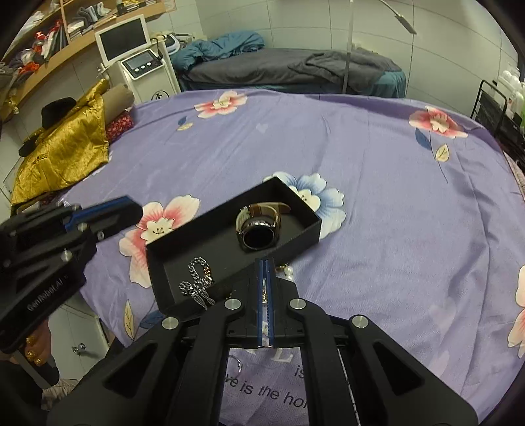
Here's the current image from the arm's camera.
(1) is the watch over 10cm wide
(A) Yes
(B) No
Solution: (B) No
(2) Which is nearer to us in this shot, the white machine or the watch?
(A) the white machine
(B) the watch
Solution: (B) the watch
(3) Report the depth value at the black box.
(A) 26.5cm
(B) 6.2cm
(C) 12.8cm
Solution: (A) 26.5cm
